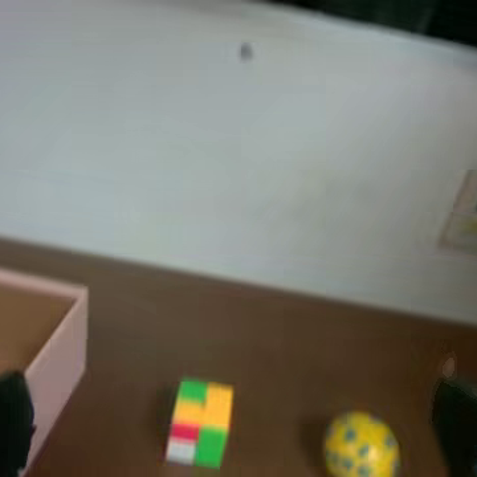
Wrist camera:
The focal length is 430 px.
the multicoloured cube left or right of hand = Left
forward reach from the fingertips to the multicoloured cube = 22.5 centimeters
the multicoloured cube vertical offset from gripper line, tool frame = 22.7 centimeters down
